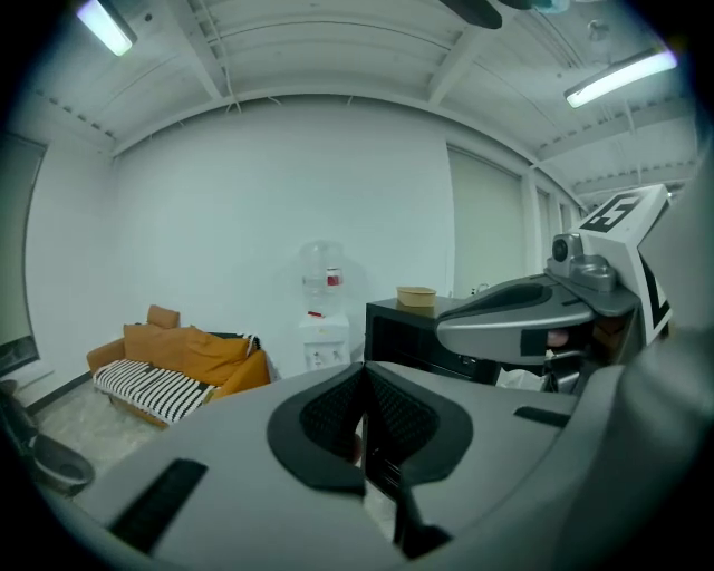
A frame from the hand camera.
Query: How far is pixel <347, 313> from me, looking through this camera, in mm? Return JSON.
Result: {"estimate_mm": 1257}
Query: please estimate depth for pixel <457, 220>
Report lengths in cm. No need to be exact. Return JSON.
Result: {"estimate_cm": 147}
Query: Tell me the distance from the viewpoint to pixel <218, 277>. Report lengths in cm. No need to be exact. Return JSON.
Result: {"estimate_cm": 106}
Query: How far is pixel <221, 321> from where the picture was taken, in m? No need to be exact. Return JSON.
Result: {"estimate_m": 1.10}
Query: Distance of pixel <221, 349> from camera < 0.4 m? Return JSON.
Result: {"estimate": false}
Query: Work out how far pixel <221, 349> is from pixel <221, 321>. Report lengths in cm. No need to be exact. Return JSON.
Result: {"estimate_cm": 26}
